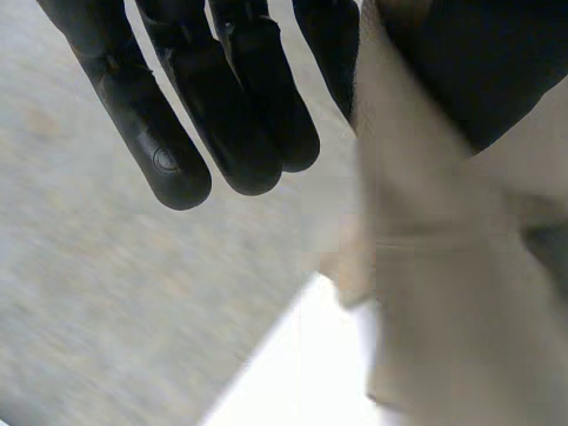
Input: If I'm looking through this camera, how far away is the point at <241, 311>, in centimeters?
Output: 64 cm.
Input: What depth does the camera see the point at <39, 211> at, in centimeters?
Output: 60 cm.
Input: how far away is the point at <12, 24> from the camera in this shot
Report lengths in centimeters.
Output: 59 cm.
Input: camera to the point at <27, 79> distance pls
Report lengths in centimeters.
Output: 60 cm.
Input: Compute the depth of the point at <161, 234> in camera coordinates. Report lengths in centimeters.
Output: 62 cm.
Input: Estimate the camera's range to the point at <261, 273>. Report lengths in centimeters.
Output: 64 cm.
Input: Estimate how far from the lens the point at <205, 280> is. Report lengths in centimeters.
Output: 63 cm.
